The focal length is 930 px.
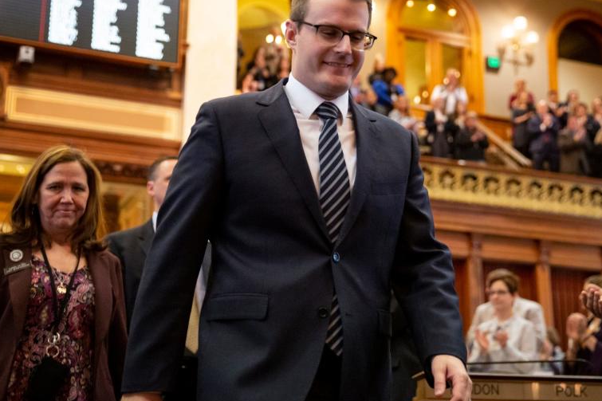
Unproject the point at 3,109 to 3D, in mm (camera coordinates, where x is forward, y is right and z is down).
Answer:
(8831, -2820, -862)

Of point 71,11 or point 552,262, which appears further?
point 552,262

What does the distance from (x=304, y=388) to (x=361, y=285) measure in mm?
279

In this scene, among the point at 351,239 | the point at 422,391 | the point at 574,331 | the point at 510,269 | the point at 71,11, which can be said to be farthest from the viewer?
the point at 510,269

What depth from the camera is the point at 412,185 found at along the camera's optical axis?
7.61 feet

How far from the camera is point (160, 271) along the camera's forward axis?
2.05 m

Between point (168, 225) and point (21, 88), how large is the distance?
7.42 metres

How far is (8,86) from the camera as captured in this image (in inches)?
353

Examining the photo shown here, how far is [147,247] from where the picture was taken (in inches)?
146

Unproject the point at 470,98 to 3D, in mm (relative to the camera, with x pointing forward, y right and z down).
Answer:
(14557, 2644, -1589)

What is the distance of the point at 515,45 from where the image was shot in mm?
14807

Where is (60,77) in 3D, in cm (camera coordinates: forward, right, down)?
(921, -238, -121)

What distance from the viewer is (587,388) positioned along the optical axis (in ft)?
16.3

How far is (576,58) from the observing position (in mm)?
15840

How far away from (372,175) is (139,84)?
765cm

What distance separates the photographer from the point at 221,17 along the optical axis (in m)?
9.83

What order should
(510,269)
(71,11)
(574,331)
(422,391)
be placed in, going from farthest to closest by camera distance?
1. (510,269)
2. (71,11)
3. (574,331)
4. (422,391)

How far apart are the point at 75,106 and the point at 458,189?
16.7ft

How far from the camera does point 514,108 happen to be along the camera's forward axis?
43.2 feet

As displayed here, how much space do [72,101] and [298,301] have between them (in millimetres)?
7670

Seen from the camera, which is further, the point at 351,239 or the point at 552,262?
the point at 552,262

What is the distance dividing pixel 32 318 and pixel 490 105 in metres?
12.4

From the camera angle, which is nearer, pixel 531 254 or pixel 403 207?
pixel 403 207
